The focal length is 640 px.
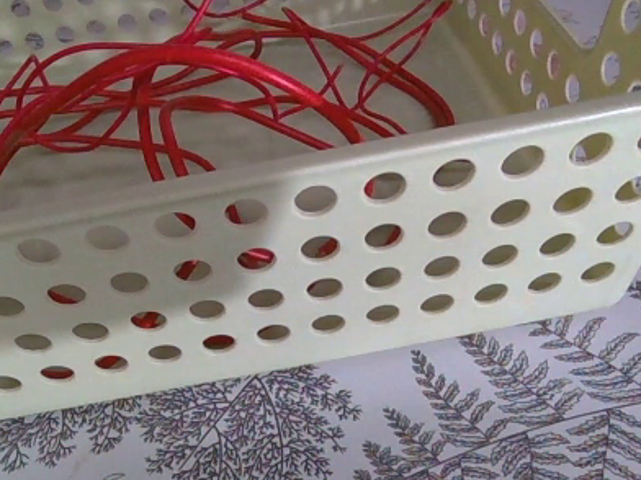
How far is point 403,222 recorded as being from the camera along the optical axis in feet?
0.47

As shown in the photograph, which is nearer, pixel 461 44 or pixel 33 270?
pixel 33 270

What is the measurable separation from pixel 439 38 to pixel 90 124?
16.1 centimetres

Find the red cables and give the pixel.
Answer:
(193, 79)

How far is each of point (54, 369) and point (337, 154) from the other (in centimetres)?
10.1

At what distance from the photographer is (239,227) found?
0.442 feet

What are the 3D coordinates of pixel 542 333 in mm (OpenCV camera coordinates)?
(65, 28, 190)

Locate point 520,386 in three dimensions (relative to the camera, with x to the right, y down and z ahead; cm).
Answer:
(5.6, 4.1, 17.9)

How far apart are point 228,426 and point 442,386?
0.203ft

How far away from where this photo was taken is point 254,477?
165 millimetres

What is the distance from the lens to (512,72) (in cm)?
24.9

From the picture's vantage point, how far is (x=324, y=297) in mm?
162

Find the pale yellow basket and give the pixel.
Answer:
[406, 147]

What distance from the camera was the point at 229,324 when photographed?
6.34 inches

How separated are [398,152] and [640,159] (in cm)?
5.6

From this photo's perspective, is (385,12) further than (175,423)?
Yes

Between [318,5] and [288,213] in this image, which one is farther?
[318,5]

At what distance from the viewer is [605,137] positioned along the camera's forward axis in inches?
5.47

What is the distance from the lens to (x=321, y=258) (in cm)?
14.9
